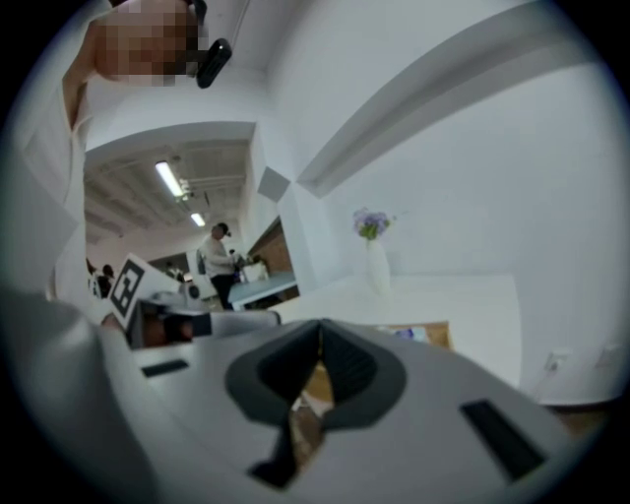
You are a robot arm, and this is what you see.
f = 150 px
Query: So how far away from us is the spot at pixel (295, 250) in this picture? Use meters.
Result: 1.180 m
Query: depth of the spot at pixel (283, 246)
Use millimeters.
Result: 2082 mm
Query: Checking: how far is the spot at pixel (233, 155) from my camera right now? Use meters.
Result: 2.323 m
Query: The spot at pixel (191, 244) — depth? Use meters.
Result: 4.888 m
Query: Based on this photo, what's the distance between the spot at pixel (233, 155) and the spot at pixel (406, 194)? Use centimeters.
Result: 307.1 cm
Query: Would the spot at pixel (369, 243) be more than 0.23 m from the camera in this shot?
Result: yep
